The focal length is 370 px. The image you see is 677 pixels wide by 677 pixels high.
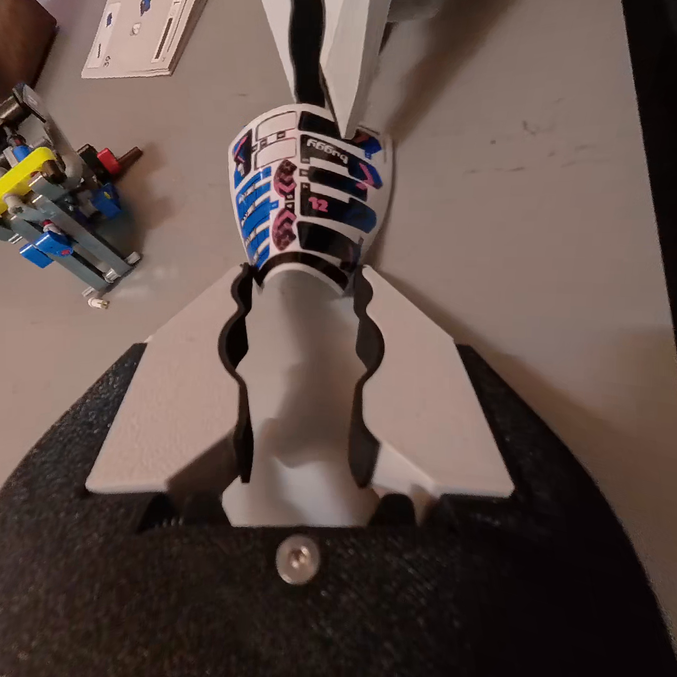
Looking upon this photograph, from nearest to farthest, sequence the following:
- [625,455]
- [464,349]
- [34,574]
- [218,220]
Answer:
[34,574]
[464,349]
[625,455]
[218,220]

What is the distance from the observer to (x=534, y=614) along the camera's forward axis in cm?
5.1

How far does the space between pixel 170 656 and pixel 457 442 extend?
0.055m

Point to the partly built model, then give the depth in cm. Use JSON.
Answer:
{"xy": [44, 197], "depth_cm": 15.3}

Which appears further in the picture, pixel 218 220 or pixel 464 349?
pixel 218 220

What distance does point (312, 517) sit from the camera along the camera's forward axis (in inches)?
5.58

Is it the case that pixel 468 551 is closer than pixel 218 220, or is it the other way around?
pixel 468 551

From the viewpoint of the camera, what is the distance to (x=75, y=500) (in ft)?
0.192

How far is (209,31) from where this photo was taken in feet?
0.721

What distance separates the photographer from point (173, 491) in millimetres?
62

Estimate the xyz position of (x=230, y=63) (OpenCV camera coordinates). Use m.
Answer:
(-0.068, -0.171, 0.207)

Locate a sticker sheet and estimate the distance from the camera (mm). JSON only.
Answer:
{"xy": [309, 192], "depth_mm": 131}

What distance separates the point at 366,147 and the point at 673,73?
0.102 metres

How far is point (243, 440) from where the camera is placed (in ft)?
0.241

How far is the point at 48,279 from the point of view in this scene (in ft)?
0.712

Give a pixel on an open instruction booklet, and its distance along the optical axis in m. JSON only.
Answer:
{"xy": [158, 8], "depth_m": 0.230}

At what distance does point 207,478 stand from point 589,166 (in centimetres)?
16.0

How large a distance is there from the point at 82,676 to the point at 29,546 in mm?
22

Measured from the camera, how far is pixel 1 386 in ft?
0.686

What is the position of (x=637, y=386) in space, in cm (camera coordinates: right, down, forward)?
(8.8, 1.3, 12.2)
